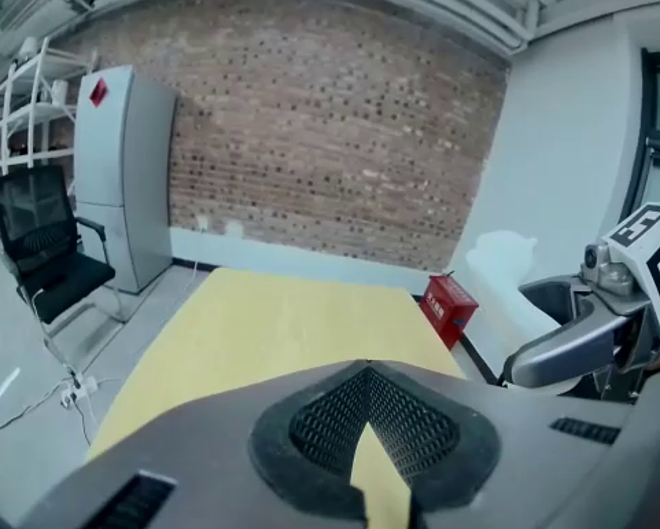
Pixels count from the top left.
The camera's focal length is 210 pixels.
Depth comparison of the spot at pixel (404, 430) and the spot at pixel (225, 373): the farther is the spot at pixel (225, 373).
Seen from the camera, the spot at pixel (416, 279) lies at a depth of 1.87 m.
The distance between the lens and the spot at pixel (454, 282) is 1.23 m.
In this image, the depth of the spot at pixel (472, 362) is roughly 1.26 m.
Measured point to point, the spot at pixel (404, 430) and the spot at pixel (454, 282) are 1.41 m apart.
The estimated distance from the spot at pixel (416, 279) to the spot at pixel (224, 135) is 2.03 m.
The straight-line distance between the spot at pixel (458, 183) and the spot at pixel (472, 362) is 1.46 m.
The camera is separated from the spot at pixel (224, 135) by 1.32 m.
